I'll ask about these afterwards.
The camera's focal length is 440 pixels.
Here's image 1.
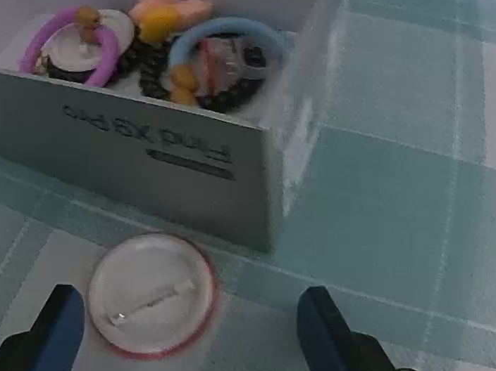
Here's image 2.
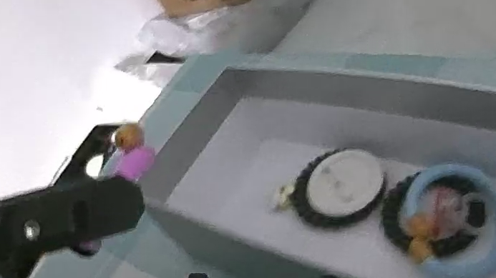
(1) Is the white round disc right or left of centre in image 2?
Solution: Right
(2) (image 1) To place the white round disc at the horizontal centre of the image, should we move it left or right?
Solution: Right
